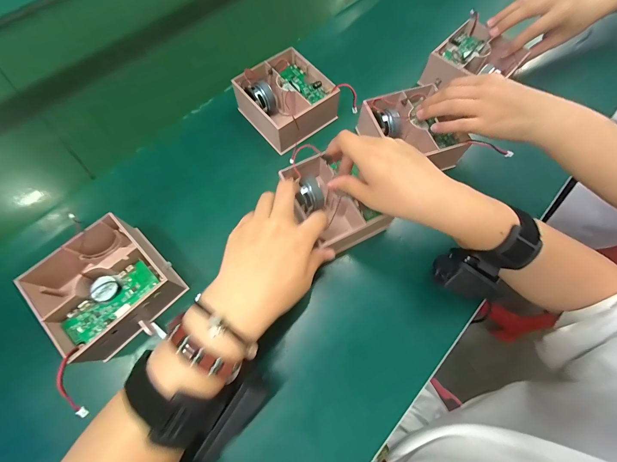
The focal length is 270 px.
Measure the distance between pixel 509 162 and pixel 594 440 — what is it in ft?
0.949

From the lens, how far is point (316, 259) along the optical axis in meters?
0.263

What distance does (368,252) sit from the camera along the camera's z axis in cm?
36.0

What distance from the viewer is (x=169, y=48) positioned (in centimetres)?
76.2

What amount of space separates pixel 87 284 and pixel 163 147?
186mm

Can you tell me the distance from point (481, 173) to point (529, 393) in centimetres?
26.9

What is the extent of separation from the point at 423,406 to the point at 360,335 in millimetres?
152

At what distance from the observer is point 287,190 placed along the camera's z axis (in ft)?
0.813

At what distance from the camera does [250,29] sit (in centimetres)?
80.9

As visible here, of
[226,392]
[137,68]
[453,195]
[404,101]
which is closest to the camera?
[226,392]

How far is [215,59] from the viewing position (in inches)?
31.89

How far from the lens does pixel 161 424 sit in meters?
0.171

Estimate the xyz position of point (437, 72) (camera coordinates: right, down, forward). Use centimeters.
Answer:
(18.2, -22.4, 38.6)

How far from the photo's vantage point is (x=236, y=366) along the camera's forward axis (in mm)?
188

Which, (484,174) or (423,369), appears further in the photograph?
(484,174)

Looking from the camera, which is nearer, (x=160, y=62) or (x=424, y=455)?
(x=424, y=455)

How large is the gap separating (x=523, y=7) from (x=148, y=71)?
32.93 inches

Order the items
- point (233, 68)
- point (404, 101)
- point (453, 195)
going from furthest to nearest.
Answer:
point (233, 68), point (404, 101), point (453, 195)

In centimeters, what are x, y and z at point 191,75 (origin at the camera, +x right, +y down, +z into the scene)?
(-34.7, -46.3, 81.5)

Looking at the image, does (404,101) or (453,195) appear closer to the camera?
(453,195)

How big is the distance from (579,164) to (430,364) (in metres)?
0.262

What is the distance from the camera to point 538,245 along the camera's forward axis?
0.785 feet

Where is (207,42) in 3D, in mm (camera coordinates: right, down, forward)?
(-289, -540, 787)
